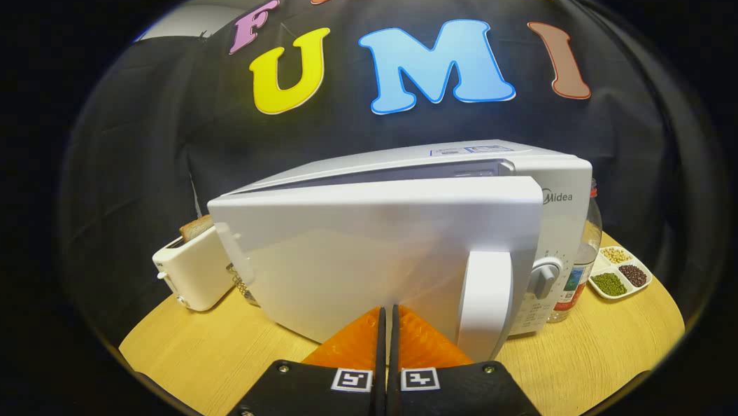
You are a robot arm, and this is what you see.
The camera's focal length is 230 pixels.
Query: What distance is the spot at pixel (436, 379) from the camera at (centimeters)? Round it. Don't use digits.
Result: Six centimetres
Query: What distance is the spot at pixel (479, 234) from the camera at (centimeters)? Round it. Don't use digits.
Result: Ten centimetres
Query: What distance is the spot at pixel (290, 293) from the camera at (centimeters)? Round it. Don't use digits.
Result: Twenty centimetres
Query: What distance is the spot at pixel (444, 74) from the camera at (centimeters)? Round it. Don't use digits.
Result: Forty-three centimetres
